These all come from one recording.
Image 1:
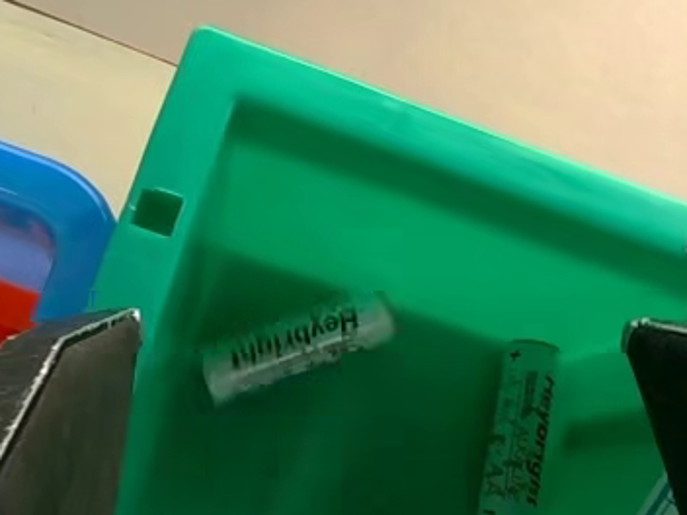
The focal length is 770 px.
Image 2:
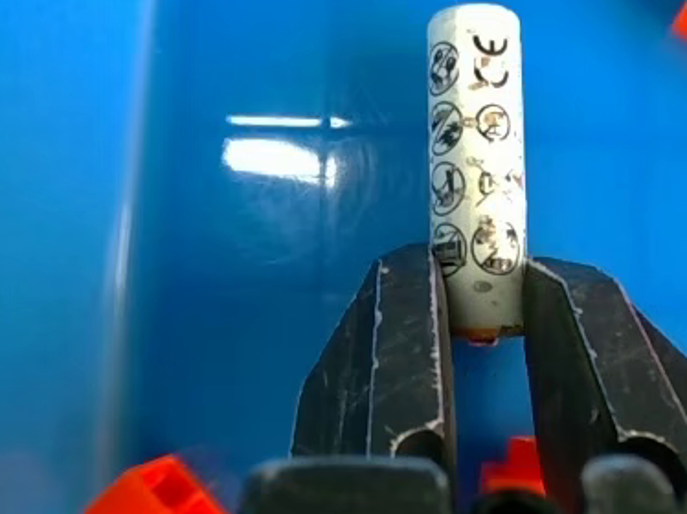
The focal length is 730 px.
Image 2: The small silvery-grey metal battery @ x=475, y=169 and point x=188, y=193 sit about 5 centimetres from each other.
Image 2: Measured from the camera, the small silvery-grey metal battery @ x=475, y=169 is 11 centimetres away.
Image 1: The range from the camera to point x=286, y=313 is 20 centimetres.
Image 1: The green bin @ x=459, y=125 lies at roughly 14 centimetres from the camera.
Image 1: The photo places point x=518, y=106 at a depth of 24 centimetres.
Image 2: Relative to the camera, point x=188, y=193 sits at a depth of 12 centimetres.
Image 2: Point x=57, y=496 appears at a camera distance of 11 centimetres.
